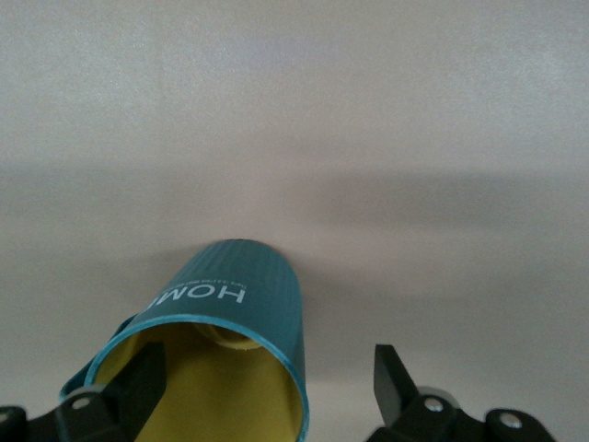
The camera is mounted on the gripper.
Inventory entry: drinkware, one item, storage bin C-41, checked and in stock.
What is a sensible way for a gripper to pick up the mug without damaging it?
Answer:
Grip it gently but firmly
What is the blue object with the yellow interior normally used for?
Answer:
It is normally used for holding drinks.
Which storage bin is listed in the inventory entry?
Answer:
Bin C-41
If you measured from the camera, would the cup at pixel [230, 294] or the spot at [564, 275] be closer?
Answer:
cup at pixel [230, 294]
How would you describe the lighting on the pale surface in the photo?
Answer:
Dim and uneven, with soft shadows
